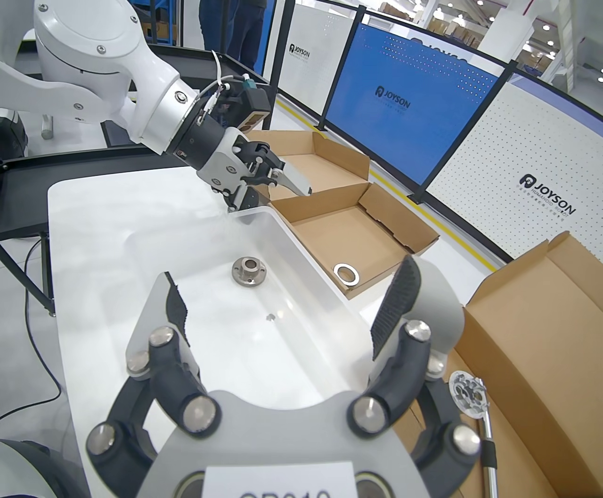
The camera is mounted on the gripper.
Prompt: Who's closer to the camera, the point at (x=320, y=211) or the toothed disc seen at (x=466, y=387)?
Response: The toothed disc seen at (x=466, y=387).

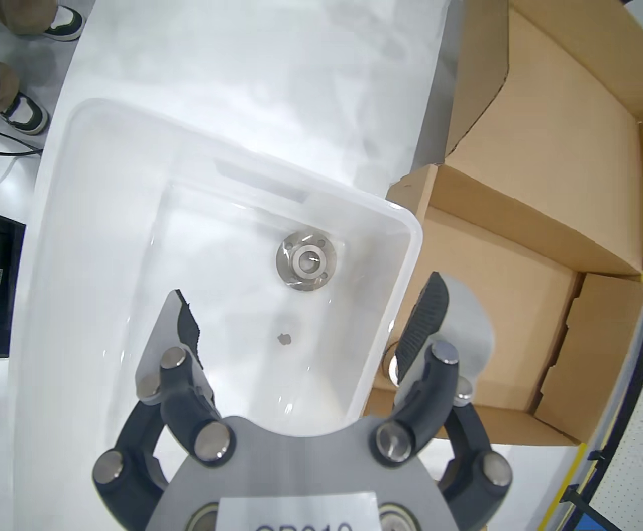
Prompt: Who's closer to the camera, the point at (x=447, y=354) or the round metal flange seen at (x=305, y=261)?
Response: The point at (x=447, y=354).

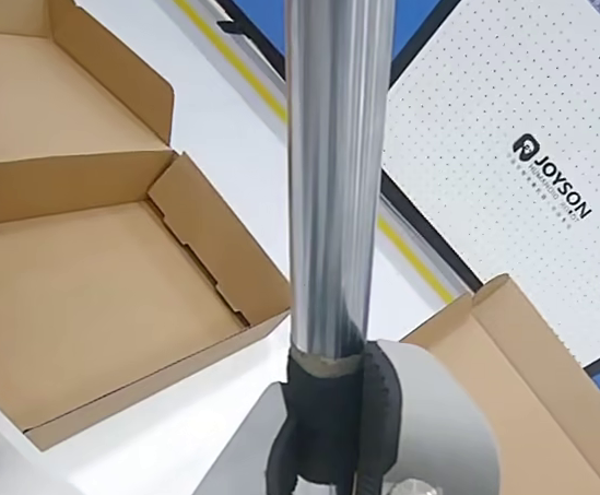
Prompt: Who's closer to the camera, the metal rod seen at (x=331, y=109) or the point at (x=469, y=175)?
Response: The metal rod seen at (x=331, y=109).

